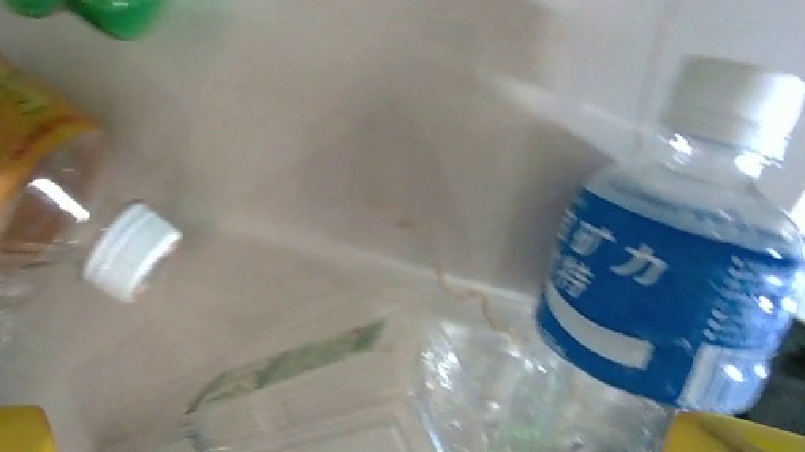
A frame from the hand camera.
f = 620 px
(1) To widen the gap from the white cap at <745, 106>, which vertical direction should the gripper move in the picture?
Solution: down
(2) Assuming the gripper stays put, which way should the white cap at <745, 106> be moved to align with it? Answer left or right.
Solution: left
